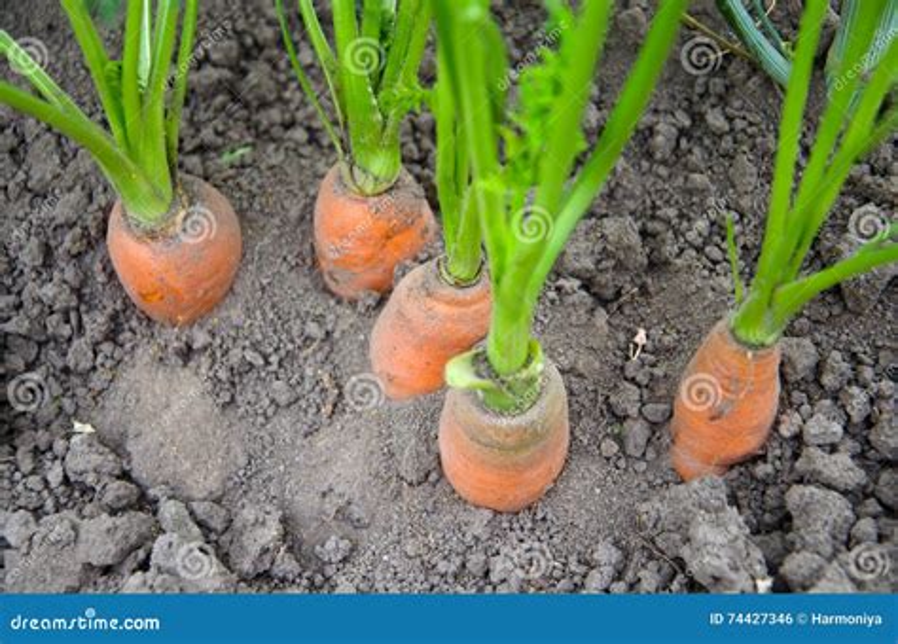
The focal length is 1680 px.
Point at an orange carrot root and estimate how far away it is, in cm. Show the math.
Location: (724, 404)
Edges: (694, 478), (745, 347)
Size in the image = √((745 − 694)² + (478 − 347)²) = 141 px
True size ≈ 5.0 cm
Distance from the camera = focal length × true size / size in the image = 1680 × 5.0 / 141 = 59.6 cm
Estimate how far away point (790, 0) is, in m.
0.730
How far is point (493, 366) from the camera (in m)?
0.562
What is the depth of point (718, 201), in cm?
68.3
